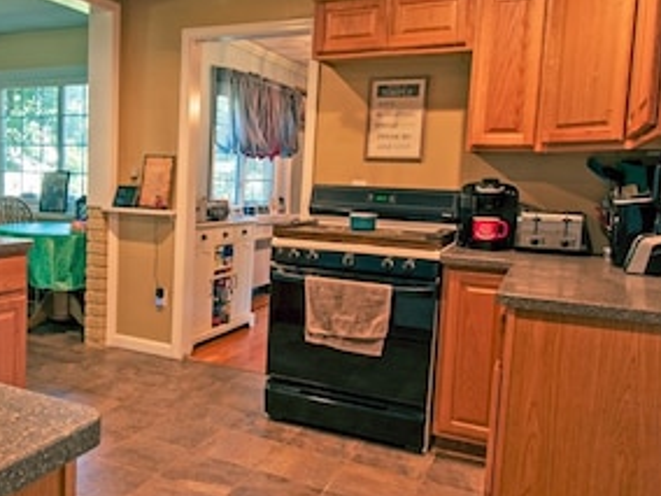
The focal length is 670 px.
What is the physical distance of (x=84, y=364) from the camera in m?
4.05

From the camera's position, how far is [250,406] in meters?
3.59

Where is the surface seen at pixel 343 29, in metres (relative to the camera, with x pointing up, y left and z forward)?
(1.14, -0.04, 3.57)

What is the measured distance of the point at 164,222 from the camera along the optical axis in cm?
431

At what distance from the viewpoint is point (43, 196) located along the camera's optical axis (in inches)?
229

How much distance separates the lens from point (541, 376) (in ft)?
7.02

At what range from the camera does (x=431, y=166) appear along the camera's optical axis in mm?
3794

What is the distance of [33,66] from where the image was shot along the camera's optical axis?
572 cm

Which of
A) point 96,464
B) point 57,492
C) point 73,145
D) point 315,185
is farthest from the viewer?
point 73,145

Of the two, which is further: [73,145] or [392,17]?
[73,145]

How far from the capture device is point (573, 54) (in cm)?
307

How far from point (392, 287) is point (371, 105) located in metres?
1.18

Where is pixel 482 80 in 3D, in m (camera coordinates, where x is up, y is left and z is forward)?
(0.78, -0.66, 3.34)

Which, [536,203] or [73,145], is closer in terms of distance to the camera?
[536,203]

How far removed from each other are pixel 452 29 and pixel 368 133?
0.73m

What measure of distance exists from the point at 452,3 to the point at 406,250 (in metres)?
1.20

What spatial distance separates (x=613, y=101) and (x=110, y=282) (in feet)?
10.2

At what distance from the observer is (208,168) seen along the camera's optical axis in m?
5.35

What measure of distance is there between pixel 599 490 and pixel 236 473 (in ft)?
4.36

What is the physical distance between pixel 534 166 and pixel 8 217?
428 cm

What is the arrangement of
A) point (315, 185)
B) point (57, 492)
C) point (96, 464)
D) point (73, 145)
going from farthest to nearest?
point (73, 145), point (315, 185), point (96, 464), point (57, 492)

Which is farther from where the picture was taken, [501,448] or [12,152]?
[12,152]

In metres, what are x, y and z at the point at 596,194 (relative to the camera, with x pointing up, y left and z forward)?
(0.26, -1.20, 3.57)
